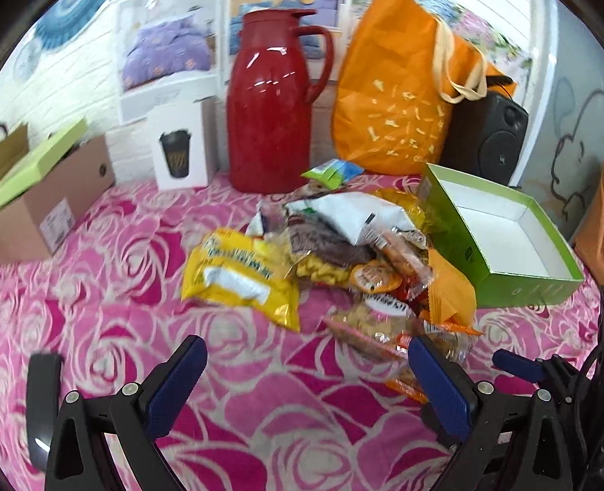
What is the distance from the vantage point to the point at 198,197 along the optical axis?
0.338m

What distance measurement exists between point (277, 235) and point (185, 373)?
148 mm

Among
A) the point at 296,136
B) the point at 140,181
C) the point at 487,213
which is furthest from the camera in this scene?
the point at 140,181

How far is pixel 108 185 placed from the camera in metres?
0.399

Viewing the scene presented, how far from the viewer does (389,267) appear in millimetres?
190

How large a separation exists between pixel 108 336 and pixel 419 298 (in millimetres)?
295

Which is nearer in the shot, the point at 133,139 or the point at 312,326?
the point at 312,326

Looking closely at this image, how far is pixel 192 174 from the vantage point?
0.362 metres

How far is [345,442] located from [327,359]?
0.070m

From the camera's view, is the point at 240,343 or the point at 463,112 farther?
the point at 463,112

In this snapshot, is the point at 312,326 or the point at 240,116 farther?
the point at 240,116

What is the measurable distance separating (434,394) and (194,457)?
16.2 centimetres

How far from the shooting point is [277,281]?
0.201 m

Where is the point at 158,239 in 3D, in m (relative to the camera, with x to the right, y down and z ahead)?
(-0.178, -0.010, 0.267)

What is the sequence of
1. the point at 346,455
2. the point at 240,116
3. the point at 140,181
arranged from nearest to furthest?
the point at 346,455 → the point at 240,116 → the point at 140,181

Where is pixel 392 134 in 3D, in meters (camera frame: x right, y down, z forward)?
(0.147, -0.187, 0.359)

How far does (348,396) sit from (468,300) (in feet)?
0.444

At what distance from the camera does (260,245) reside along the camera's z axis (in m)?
0.221

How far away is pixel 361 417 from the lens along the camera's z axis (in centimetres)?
14.4

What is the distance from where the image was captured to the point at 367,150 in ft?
1.181

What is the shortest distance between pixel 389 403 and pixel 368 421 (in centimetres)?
2.3

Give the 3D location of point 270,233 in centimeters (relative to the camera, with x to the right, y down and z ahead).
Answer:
(-2.9, -1.1, 22.3)

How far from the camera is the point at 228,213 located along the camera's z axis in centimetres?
31.1
